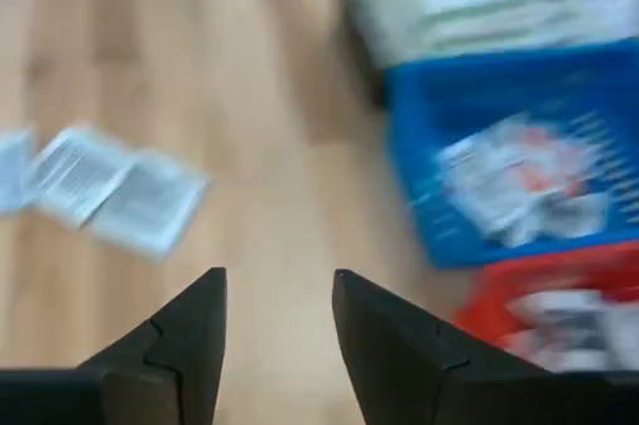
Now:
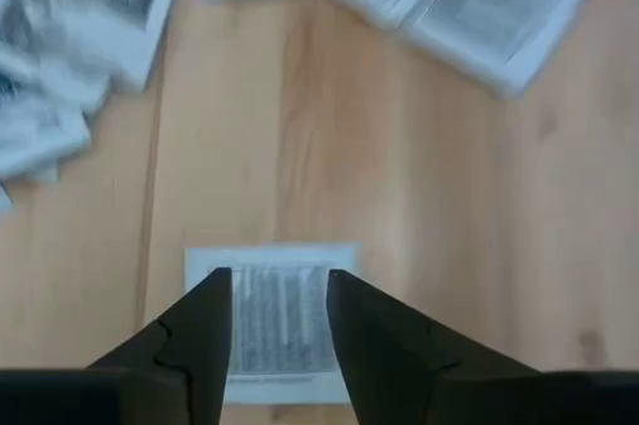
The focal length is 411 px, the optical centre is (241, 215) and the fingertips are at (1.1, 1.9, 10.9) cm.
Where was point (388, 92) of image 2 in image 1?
[79, 269]
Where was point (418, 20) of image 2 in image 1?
[99, 218]
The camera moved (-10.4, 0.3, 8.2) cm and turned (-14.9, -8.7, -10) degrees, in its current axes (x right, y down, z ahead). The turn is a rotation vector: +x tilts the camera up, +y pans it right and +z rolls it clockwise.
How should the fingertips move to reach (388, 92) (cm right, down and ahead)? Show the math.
Match in image 1: (79, 269)
Lens distortion: small
Without the rotation = (79, 269) rotated by (14.9, 8.7, 10) degrees = (149, 139)
Shift in x = 149 - 388 = -239 px
Pixels from centre = 149 - 241 = -92 px
Depth = (focal length × move right - pixels from centre × move ahead) / shift = (411 × (-10.4) - (-92) × 8.2) / (-239) = (-4274.4 - (-754.4)) / (-239) = -3520 / (-239) = 14.7 cm
Right of the camera = (x - centre x) × depth / focal length = (388 - 241) × 14.7 / 411 = 5.3 cm
Down from the camera = (y - centre y) × depth / focal length = (92 - 215) × 14.7 / 411 = -4.4 cm
From the fingertips = (right, down, depth) - fingertips = (5.3, -4.4, 14.7) - (1.1, 1.9, 10.9) = (4.2, -6.3, 3.8) cm
Would the fingertips close on that exact spot? no
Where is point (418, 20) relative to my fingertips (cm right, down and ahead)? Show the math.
Match in image 1: (99, 218)
Lens distortion: small
Without the rotation = (99, 218) rotated by (14.9, 8.7, 10) degrees = (173, 92)
Shift in x = 173 - 418 = -245 px
Pixels from centre = 173 - 241 = -68 px
Depth = (focal length × move right - pixels from centre × move ahead) / shift = (411 × (-10.4) - (-68) × 8.2) / (-245) = (-4274.4 - (-557.6)) / (-245) = -3716.8 / (-245) = 15.2 cm
Right of the camera = (x - centre x) × depth / focal length = (418 - 241) × 15.2 / 411 = 6.5 cm
Down from the camera = (y - centre y) × depth / focal length = (20 - 215) × 15.2 / 411 = -7.2 cm
From the fingertips = (right, down, depth) - fingertips = (6.5, -7.2, 15.2) - (1.1, 1.9, 10.9) = (5.4, -9.1, 4.3) cm
Would the fingertips close on that exact spot? no
